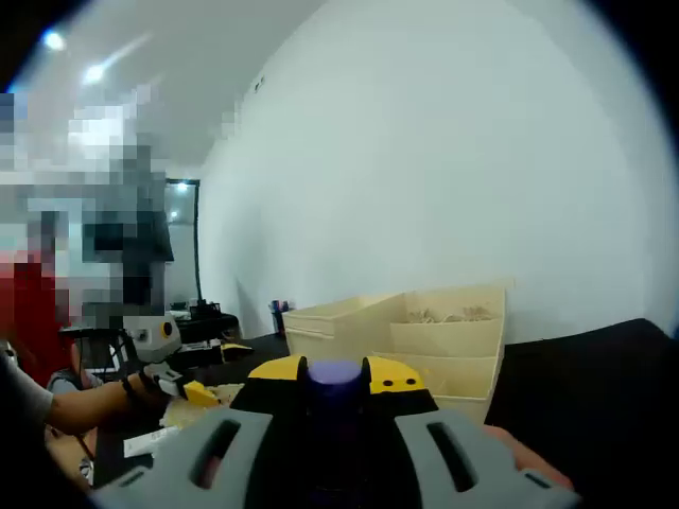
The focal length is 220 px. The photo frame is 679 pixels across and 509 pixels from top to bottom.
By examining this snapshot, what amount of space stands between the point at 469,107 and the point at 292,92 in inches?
33.51

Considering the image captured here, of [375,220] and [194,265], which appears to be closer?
[375,220]

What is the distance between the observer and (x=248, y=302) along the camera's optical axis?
3.834 ft

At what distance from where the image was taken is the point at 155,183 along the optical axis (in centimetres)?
190.9

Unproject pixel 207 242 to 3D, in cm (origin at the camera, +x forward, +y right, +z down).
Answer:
(181.6, -120.4, -10.9)

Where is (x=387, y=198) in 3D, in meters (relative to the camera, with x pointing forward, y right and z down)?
(0.557, 0.128, -0.143)

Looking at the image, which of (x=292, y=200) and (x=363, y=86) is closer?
(x=363, y=86)

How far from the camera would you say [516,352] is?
0.303 meters

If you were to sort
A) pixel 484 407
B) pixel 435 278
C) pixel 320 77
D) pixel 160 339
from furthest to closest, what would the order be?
pixel 320 77 > pixel 435 278 > pixel 160 339 > pixel 484 407

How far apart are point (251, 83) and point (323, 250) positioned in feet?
4.992

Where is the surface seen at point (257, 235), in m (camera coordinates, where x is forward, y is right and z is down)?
(1.063, -0.402, -0.091)

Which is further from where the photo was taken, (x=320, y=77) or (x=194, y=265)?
(x=194, y=265)

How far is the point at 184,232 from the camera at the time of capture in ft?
7.012

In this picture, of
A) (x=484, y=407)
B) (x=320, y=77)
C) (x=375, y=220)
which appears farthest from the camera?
(x=320, y=77)

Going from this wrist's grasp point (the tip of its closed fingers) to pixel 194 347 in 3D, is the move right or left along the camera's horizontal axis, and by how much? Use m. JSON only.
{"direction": "left", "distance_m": 0.246}

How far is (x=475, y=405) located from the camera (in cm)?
16.4

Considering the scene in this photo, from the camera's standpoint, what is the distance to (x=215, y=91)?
3.950 feet

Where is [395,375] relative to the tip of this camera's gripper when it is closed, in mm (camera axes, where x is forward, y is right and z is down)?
(-44, 13, -3)

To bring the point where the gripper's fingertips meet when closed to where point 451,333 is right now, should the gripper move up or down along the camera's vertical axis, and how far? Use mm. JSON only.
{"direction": "down", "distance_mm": 75}

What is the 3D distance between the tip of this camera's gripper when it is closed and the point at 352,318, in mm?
209

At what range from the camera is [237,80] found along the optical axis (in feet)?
3.829

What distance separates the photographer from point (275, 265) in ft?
3.101

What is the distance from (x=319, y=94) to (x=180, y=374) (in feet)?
3.161

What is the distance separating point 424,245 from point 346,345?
0.987 feet

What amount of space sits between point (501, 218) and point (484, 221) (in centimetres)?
3.9

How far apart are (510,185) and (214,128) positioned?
224.2 centimetres

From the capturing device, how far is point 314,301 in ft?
2.524
